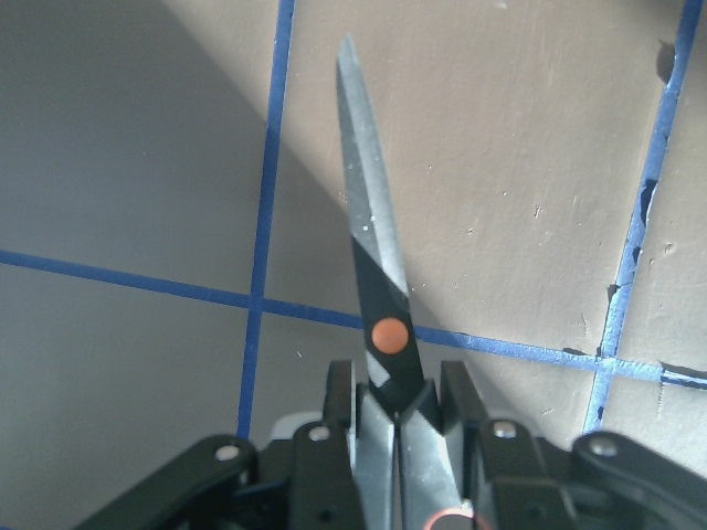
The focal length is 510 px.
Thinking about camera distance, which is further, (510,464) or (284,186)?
(284,186)

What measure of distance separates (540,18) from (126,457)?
423 mm

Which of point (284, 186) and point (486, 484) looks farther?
point (284, 186)

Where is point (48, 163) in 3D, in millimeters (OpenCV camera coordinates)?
(-227, -73, 372)

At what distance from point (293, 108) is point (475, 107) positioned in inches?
4.68

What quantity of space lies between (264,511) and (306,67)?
0.965 feet

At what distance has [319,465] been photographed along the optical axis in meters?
0.10

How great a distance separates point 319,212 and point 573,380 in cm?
20.2

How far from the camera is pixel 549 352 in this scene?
335 mm

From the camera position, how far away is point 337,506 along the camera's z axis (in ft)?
0.28

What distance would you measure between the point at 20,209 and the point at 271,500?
0.37 m

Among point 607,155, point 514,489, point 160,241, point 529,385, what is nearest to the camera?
point 514,489

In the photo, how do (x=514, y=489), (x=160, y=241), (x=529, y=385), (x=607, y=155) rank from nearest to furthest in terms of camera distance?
1. (x=514, y=489)
2. (x=607, y=155)
3. (x=529, y=385)
4. (x=160, y=241)

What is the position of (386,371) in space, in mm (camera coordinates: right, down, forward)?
(8, 30, 142)

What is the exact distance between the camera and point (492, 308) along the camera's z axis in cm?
33.5

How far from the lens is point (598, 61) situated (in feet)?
1.02

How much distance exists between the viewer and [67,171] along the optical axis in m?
0.37

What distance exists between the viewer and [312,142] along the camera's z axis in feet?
1.12

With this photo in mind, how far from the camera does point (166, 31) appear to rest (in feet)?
1.14

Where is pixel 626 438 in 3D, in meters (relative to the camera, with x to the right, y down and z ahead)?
(0.055, 0.036, 0.104)

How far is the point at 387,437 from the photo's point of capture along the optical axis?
0.13 m

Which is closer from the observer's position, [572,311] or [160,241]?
[572,311]

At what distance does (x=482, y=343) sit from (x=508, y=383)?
33mm
